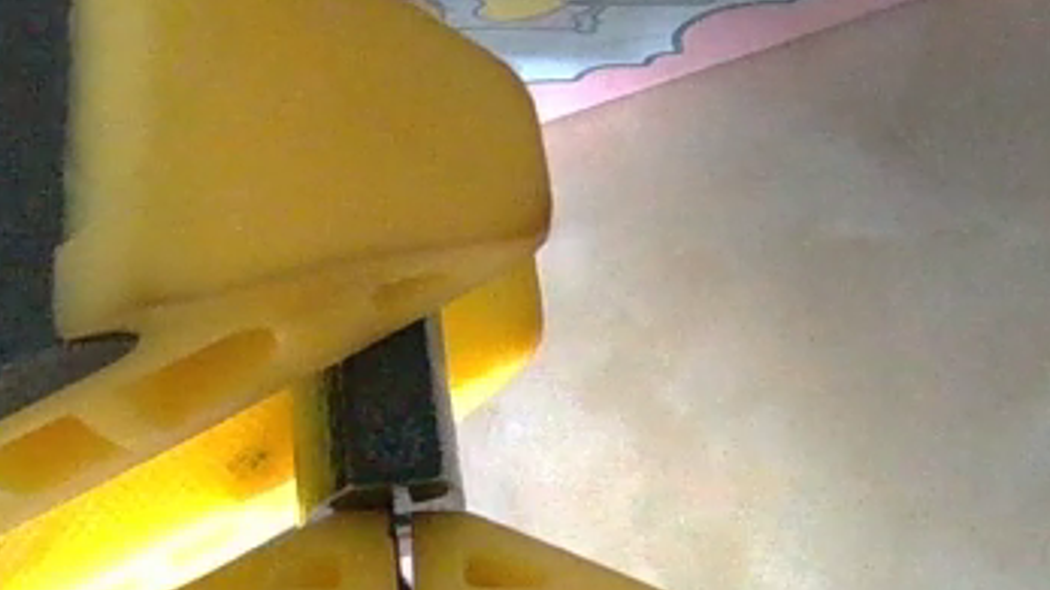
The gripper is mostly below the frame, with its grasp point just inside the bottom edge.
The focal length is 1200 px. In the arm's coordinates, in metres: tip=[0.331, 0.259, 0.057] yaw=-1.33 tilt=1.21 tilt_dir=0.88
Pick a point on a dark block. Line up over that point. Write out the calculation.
Dark block: at (391, 416)
Where the gripper would land: (791, 582)
Error right in the image ~ 0.008 m (measured parallel to the ground, though from here the point appears left of the landing spot)
Error up in the image ~ 0.010 m
Image right, in the arm's axes = (cos(yaw), sin(yaw)) = (cos(-1.33), sin(-1.33)) = (0.238, -0.971)
Image up, in the arm's axes = (-sin(yaw), cos(yaw)) = (0.971, 0.238)
Move = error right * image right + error up * image up = 0.008 * (0.238, -0.971) + 0.010 * (0.971, 0.238) = (0.012, -0.005) m
Goal = tip + move = (0.331, 0.259) + (0.012, -0.005) = (0.343, 0.254) m
Length of the move = sqrt(0.012**2 + (-0.005)**2) = 0.013 m
Already lined up (within 0.02 m)? 0.013 < 0.02, so yes
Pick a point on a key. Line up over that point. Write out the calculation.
Key: at (403, 546)
Where the gripper would land: (791, 582)
Error right in the image ~ 0.009 m (measured parallel to the ground, though from here the point appears left of the landing spot)
Error up in the image ~ 0.001 m
Image right, in the arm's axes = (cos(yaw), sin(yaw)) = (cos(-1.33), sin(-1.33)) = (0.238, -0.971)
Image up, in the arm's axes = (-sin(yaw), cos(yaw)) = (0.971, 0.238)
Move = error right * image right + error up * image up = 0.009 * (0.238, -0.971) + 0.001 * (0.971, 0.238) = (0.003, -0.009) m
Goal = tip + move = (0.331, 0.259) + (0.003, -0.009) = (0.334, 0.250) m
Length of the move = sqrt(0.003**2 + (-0.009)**2) = 0.009 m
Already lined up (within 0.02 m)? 0.009 < 0.02, so yes
